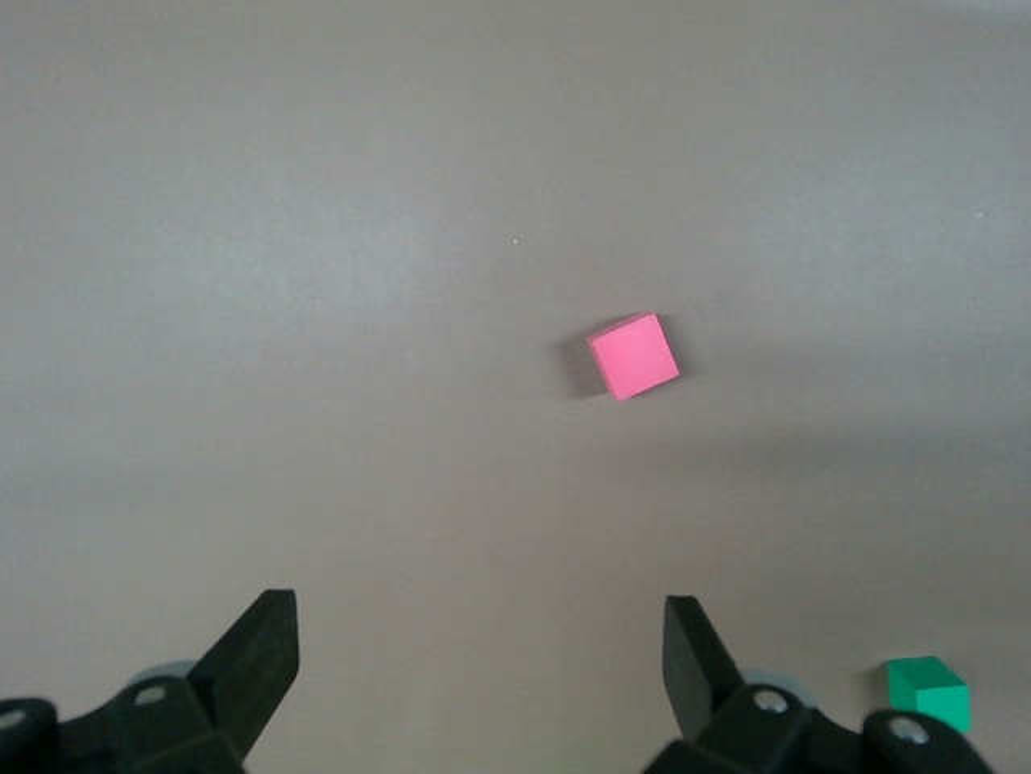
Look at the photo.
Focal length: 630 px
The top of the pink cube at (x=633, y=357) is 2in above the tabletop.
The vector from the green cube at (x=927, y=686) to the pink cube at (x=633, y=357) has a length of 17in.
